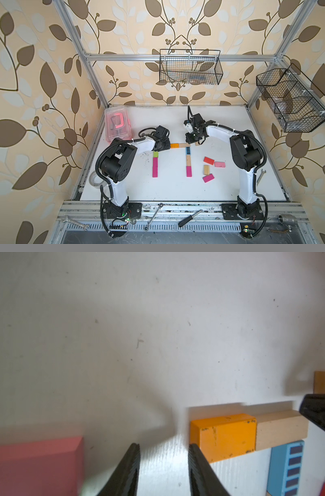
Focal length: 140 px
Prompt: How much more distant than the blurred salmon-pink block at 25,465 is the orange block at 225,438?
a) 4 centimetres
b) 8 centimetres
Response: a

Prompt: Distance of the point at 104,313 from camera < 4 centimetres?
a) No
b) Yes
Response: a

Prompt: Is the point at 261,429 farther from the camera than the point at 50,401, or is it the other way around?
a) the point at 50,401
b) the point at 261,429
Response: b

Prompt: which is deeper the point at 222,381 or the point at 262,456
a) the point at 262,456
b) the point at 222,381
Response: a

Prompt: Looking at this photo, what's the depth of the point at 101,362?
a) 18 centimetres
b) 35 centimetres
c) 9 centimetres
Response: c

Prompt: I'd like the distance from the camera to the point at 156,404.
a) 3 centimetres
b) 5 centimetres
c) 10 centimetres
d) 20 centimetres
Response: c

